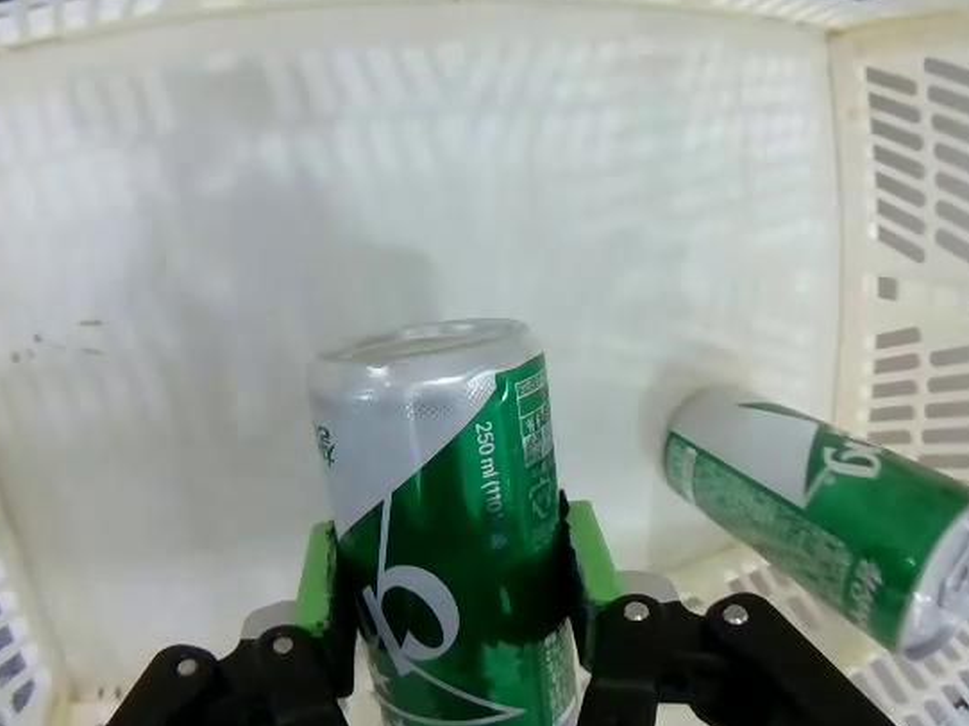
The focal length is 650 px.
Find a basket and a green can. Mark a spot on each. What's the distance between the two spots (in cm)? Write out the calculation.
Basket: pixel (201, 131), depth ≈ 18.7 cm
Green can: pixel (431, 413), depth ≈ 10.4 cm
Gap in the image plane ≈ 10.3 cm
Depth gap = 18.7 - 10.4 = 8.3 cm
Straight-line distance = √(gap in the image plane² + depth gap²) = √(10.3² + 8.3²) = 13.2 cm
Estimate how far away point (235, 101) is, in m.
0.188
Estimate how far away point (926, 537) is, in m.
0.128
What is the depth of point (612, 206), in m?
0.224
